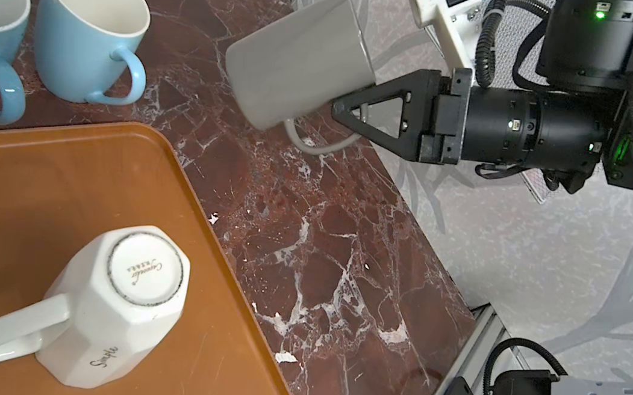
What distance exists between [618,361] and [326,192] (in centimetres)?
54.3

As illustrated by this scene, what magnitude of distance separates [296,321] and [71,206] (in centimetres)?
25.1

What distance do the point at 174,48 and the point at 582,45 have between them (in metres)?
0.45

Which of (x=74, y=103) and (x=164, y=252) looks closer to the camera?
(x=164, y=252)

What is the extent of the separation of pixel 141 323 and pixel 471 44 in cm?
29.7

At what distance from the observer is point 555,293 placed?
0.71m

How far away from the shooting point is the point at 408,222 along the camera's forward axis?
72.0 centimetres

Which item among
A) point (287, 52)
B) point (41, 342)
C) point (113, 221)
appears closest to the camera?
point (41, 342)

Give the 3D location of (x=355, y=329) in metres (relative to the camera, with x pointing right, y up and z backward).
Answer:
(0.048, -0.155, -0.510)

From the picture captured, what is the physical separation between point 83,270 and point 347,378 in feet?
1.06

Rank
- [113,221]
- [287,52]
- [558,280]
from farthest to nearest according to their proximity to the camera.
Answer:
[558,280] > [113,221] > [287,52]

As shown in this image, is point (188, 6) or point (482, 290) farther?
point (482, 290)

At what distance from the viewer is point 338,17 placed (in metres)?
0.31

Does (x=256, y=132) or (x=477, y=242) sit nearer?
(x=256, y=132)

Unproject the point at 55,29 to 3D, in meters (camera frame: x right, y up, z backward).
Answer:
(-0.216, 0.130, -0.327)

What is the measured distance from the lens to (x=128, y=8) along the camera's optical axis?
0.38m

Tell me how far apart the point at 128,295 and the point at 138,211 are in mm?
169

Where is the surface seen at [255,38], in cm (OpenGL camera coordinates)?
(-5.2, 12.5, -34.2)

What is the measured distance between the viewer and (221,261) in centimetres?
41.3

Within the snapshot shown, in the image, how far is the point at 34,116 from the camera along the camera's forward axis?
1.192 feet

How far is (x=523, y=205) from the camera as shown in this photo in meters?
0.71

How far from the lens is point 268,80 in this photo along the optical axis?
0.34m

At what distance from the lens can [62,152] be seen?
36.2cm
